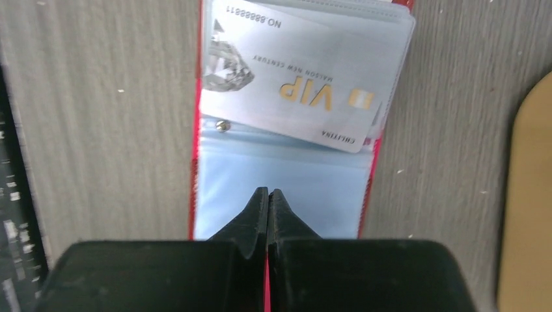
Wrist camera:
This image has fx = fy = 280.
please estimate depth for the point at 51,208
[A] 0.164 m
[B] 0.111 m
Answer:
[A]
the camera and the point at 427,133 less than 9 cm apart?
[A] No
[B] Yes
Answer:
[A]
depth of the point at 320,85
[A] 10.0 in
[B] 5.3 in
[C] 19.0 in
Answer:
[B]
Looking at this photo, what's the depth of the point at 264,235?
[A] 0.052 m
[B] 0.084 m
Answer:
[B]
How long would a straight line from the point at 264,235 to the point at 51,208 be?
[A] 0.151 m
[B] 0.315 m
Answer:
[A]
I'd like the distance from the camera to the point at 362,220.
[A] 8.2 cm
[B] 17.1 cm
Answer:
[B]
